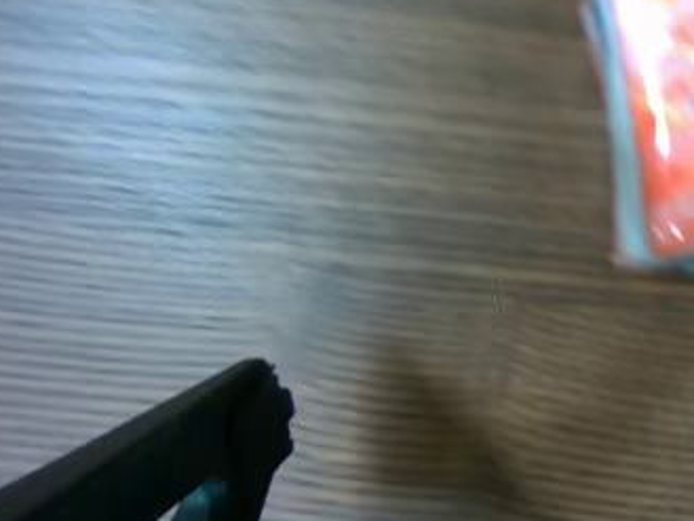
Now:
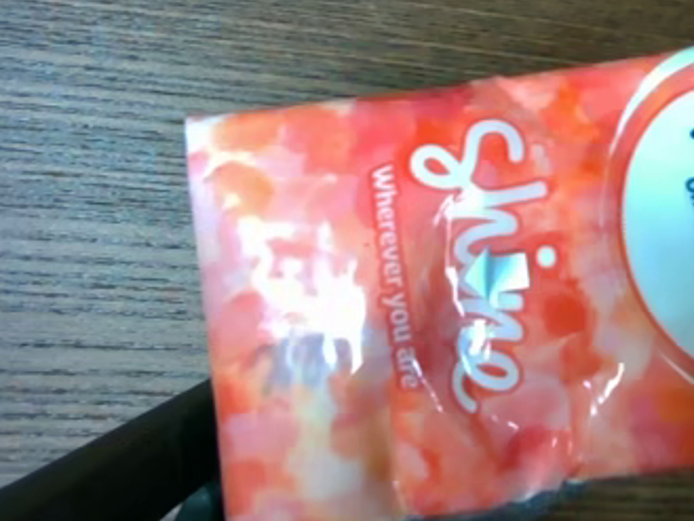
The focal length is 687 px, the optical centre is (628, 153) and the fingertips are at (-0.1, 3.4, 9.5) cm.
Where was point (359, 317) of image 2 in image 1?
out of view
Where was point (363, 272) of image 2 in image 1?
out of view
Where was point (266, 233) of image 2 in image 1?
[676, 10]
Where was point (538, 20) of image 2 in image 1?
out of view
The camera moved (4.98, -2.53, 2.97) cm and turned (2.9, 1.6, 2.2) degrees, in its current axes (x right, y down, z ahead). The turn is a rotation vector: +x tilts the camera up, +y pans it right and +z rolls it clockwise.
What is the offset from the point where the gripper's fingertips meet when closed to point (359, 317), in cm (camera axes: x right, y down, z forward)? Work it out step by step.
In image 1: out of view, so can't triangulate
Depth by eye ~ 7.6 cm
Right of the camera = (x - centre x) * depth / focal length = (359 - 628) * 7.6 / 687 = -3.0 cm
Down from the camera = (y - centre y) * depth / focal length = (317 - 153) * 7.6 / 687 = 1.8 cm
Offset = (right, down, depth) - fingertips = (-3.0, 1.8, 7.6) - (-0.1, 3.4, 9.5) = (-2.9, -1.6, -1.9) cm
Would closing now pinch that exact spot? no
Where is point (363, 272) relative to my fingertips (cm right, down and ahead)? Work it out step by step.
In image 1: out of view, so can't triangulate
Depth by eye ~ 7.6 cm
Right of the camera = (x - centre x) * depth / focal length = (363 - 628) * 7.6 / 687 = -2.9 cm
Down from the camera = (y - centre y) * depth / focal length = (272 - 153) * 7.6 / 687 = 1.3 cm
Offset = (right, down, depth) - fingertips = (-2.9, 1.3, 7.6) - (-0.1, 3.4, 9.5) = (-2.8, -2.1, -1.9) cm
Would closing now pinch that exact spot? no
